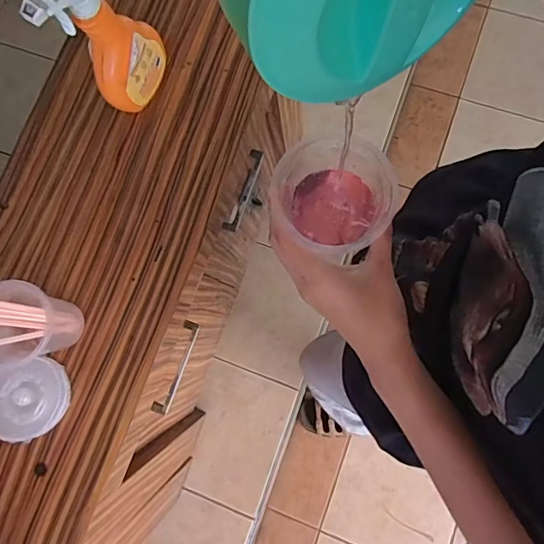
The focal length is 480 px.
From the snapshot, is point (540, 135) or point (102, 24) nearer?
point (102, 24)

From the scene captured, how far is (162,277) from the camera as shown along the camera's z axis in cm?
62.9

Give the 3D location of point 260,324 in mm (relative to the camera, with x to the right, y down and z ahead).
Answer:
(-29, 123, 1182)

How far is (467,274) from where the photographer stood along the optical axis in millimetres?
319

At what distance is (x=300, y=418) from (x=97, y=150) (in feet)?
2.78

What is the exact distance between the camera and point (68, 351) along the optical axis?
2.040 feet

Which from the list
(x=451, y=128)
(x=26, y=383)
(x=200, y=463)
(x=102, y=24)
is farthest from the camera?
(x=451, y=128)

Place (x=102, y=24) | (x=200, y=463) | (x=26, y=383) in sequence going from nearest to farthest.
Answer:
(x=102, y=24) < (x=26, y=383) < (x=200, y=463)

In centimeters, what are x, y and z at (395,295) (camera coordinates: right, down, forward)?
(8.7, 1.6, 34.4)

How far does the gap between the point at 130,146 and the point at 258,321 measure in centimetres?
63.5

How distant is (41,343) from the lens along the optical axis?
22.14 inches

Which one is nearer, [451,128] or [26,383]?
[26,383]

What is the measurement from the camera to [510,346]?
0.849 ft

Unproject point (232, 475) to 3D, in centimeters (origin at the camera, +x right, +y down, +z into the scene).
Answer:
(-9.0, 46.2, 116.0)

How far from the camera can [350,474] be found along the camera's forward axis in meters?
1.22

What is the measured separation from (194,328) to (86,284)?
19.1cm

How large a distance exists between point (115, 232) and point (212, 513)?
0.78 meters

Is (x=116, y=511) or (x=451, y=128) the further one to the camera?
(x=451, y=128)

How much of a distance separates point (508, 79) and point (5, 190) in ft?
4.01

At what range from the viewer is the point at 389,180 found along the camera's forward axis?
343 mm

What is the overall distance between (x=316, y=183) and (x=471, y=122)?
109.4cm

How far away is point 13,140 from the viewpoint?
127.1cm

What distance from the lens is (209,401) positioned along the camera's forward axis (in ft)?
3.83
